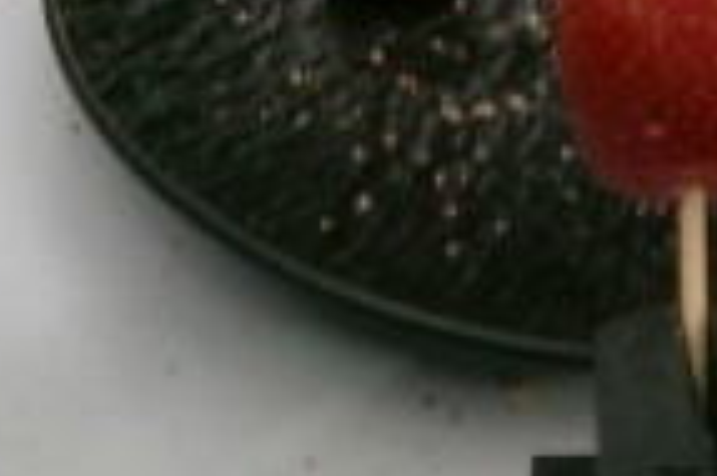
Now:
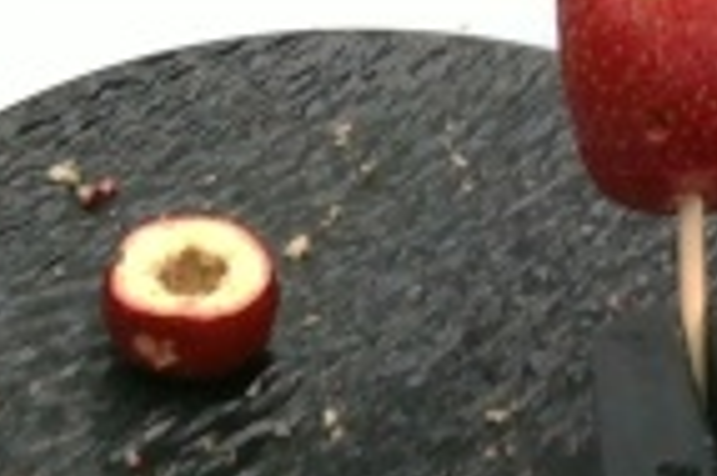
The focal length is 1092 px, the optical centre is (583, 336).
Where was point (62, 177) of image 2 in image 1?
out of view
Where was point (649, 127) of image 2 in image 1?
on the gripper
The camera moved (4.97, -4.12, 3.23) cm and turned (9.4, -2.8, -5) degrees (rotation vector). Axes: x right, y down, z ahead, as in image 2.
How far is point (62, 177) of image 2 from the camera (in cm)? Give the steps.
Same point in image 1: out of view, so can't triangulate
Estimated depth ≈ 21.6 cm
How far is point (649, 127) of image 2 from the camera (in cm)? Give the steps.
Same point in image 1: it moves with the camera, so can't triangulate
Estimated depth ≈ 8.5 cm
